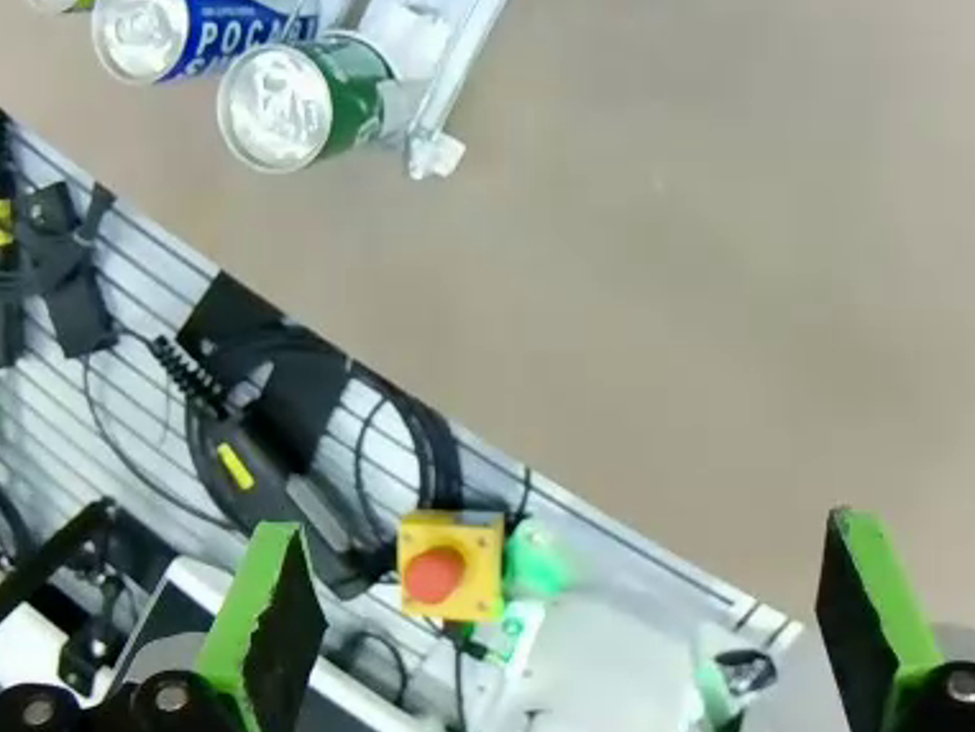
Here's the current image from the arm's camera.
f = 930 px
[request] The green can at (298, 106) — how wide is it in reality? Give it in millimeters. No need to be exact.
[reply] about 47 mm
